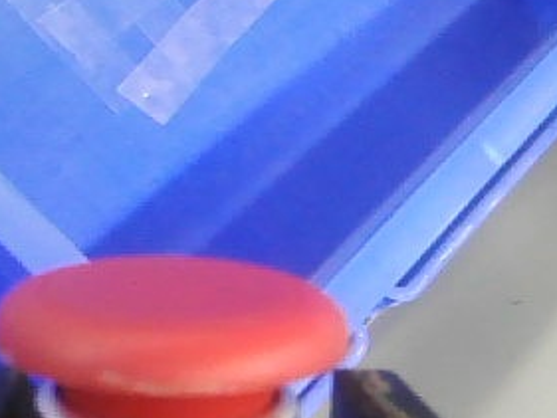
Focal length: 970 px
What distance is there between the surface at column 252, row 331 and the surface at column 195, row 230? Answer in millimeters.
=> around 384 mm
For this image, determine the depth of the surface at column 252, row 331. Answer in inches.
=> around 3.4 in
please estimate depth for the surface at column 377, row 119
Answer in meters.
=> around 0.542 m
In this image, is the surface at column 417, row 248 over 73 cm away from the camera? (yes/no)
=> no
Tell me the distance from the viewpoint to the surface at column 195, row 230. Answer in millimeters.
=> around 469 mm
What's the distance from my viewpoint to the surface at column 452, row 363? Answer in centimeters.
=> around 101.0 cm
